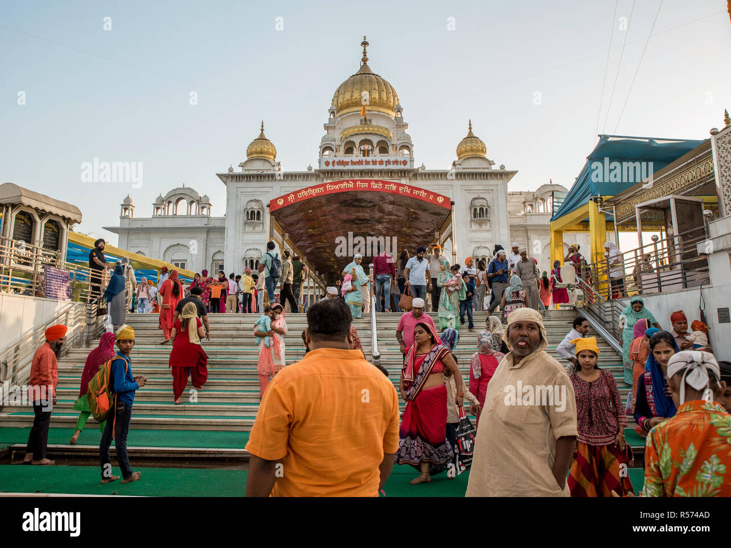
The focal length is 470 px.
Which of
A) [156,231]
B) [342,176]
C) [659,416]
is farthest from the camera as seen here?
[156,231]

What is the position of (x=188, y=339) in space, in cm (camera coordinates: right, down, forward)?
(-275, 101, 725)

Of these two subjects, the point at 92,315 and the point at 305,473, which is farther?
the point at 92,315

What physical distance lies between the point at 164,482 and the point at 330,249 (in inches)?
614

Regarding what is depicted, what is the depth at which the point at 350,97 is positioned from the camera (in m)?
39.3

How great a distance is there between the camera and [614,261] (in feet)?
40.7

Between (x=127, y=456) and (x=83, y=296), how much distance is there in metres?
7.74

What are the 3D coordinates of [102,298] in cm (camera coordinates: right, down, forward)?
(-592, 54, 1054)

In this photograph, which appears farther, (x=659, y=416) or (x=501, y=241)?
(x=501, y=241)

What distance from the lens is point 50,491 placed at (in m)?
4.14

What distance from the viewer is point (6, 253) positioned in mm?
9024

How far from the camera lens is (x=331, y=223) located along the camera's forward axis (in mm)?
16251

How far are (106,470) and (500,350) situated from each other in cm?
425

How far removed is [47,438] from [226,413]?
2156 millimetres

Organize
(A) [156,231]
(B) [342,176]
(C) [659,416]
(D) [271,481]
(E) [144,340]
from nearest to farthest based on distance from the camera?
(D) [271,481]
(C) [659,416]
(E) [144,340]
(B) [342,176]
(A) [156,231]

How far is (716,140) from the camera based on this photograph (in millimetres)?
8906

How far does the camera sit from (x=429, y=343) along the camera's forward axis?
15.2ft

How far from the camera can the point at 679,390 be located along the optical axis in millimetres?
2020

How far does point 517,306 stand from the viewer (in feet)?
30.6

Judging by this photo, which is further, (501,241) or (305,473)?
(501,241)

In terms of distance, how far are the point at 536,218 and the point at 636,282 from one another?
3114 cm

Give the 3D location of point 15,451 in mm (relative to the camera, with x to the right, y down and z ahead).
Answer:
(-4096, 2079, 5478)

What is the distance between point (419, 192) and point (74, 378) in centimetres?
957
